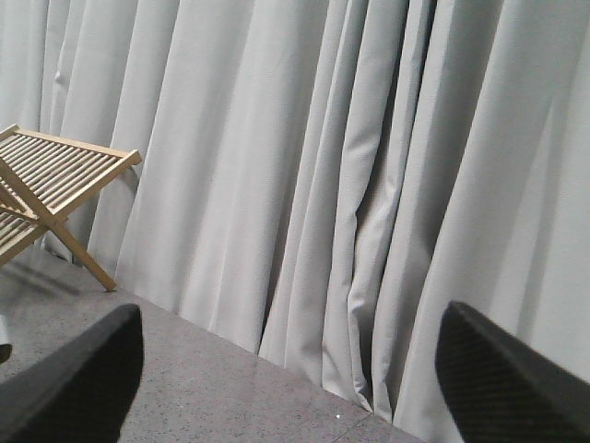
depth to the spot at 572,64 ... 534 mm.
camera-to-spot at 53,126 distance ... 1092 mm.
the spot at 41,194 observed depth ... 836 mm.
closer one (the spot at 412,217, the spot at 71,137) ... The spot at 412,217.
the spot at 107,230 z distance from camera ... 927 mm.
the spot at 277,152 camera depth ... 718 mm.
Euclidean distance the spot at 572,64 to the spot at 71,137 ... 962 mm.
